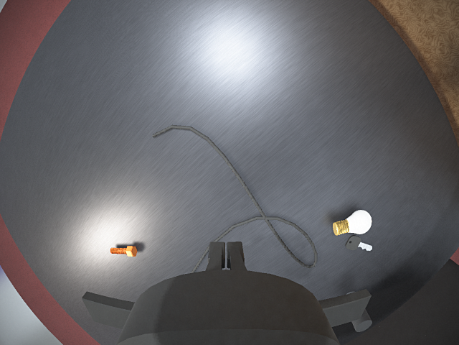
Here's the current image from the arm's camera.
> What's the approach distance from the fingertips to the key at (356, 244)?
0.086 m
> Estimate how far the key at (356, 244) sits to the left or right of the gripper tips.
0.178 m to the right
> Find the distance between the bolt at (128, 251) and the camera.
0.264 m
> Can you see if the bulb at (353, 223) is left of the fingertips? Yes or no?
no
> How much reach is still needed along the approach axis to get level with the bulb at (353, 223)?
0.069 m
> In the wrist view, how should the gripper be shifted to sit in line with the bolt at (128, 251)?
0.144 m to the left, then 0.090 m down
